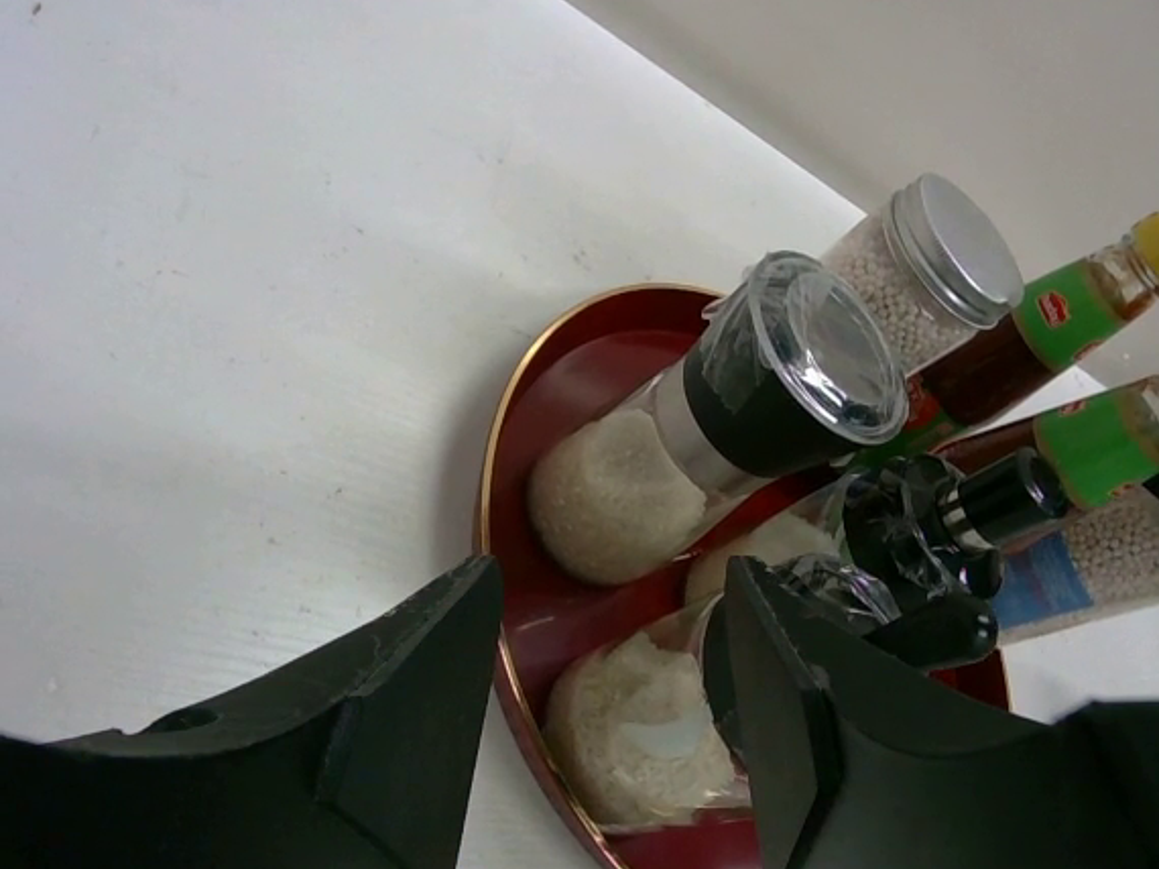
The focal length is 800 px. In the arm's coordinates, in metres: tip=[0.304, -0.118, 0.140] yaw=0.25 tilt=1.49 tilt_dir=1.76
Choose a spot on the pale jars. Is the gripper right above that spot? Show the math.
Pale jars: pixel (621, 495)
Spot straight below the gripper: (362, 733)
Offset right in the image ≈ 0.054 m
Offset up in the image ≈ 0.076 m
Image right, in the arm's axes = (cos(yaw), sin(yaw)) = (cos(0.25), sin(0.25)) = (0.969, 0.247)
Image up, in the arm's axes = (-sin(yaw), cos(yaw)) = (-0.247, 0.969)
Move = offset right × image right + offset up × image up = 0.054 × (0.969, 0.247) + 0.076 × (-0.247, 0.969) = (0.034, 0.087) m
Goal = tip + move = (0.304, -0.118) + (0.034, 0.087) = (0.338, -0.031) m
Distance to move = √(0.034² + 0.087²) = 0.093 m
Lined up (within 0.02 m)? 0.093 ≥ 0.02, so no
